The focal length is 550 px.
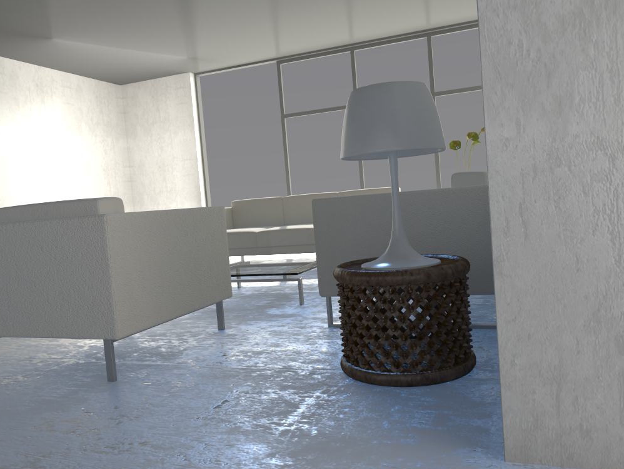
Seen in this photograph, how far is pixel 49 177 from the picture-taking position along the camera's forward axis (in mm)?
6828

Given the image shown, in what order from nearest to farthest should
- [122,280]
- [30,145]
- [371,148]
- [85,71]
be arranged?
[371,148] → [122,280] → [30,145] → [85,71]

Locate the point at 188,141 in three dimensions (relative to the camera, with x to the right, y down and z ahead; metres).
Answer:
(-1.73, -1.30, 7.78)

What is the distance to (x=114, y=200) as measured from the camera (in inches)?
81.2

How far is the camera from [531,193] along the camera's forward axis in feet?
3.63

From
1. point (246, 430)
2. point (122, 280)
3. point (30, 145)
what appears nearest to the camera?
point (246, 430)

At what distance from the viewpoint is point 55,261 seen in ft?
6.54

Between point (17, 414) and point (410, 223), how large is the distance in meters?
1.57

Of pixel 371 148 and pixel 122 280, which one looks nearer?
pixel 371 148

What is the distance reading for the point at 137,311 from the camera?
2017mm

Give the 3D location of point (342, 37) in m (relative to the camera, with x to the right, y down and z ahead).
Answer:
(0.37, -2.35, 6.61)

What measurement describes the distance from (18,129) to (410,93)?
6088 mm

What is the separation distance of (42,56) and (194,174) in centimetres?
235

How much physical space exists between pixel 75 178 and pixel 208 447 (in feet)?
21.8

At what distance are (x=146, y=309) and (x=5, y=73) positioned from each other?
5.57m

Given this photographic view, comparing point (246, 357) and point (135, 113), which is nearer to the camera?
point (246, 357)

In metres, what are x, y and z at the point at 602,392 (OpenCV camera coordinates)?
(0.57, 0.31, 1.09)

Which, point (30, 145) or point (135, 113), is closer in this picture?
point (30, 145)

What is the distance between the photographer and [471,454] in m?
1.22

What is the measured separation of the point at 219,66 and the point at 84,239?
6.01 meters

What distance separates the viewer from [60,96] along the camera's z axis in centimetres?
706

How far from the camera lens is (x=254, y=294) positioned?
3666 mm

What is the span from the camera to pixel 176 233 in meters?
2.26
